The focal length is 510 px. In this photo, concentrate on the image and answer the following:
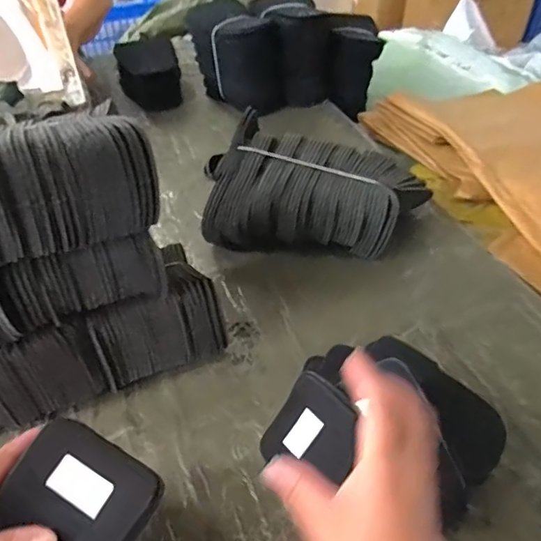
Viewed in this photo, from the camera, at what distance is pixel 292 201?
600mm

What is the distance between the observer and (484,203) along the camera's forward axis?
72.4 centimetres

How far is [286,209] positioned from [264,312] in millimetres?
124

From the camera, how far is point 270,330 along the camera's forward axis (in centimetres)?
57.7

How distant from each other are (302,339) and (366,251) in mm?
143

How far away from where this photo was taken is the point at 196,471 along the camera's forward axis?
0.458m

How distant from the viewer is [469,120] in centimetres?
83.5

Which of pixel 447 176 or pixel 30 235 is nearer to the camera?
pixel 30 235

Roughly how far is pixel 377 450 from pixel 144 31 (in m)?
1.330

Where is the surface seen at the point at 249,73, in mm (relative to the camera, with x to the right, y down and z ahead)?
(-37, -346, 891)

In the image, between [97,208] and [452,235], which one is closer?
[97,208]

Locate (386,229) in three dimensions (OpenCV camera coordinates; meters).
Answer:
(0.138, -0.049, 0.604)

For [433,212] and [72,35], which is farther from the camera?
[72,35]

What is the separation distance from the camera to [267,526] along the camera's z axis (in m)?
0.422

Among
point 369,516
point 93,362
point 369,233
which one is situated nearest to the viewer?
point 369,516

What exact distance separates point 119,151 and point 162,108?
585mm

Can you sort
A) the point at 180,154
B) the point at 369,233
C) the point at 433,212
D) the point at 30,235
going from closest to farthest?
the point at 30,235 < the point at 369,233 < the point at 433,212 < the point at 180,154

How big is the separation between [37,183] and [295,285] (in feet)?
1.082

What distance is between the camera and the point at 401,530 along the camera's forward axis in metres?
0.281

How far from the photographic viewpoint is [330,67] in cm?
91.9

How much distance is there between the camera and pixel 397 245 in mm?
646

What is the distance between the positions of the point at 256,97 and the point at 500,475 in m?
0.723

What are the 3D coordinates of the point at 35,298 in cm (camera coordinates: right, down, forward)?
(-19.6, 2.3, 42.2)
